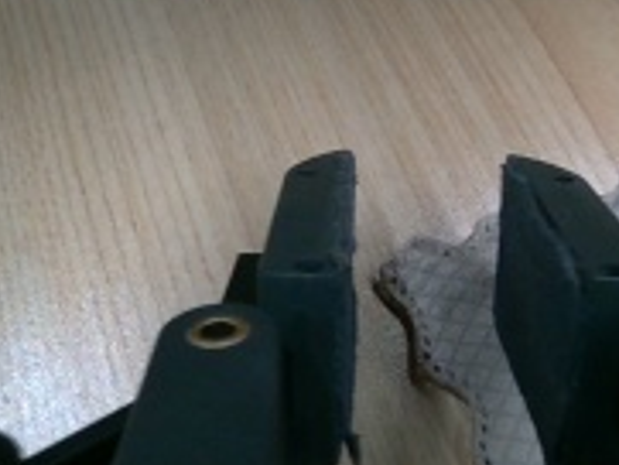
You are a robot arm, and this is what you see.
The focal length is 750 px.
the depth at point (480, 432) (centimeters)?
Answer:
Approx. 10.2 centimeters
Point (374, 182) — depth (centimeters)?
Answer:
Approx. 12.0 centimeters
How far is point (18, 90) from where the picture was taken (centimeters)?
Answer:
Approx. 12.9 centimeters
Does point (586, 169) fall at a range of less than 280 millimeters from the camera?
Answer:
Yes
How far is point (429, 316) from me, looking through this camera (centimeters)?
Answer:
Approx. 11.0 centimeters
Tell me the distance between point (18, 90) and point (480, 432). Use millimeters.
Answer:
Approx. 93 millimeters
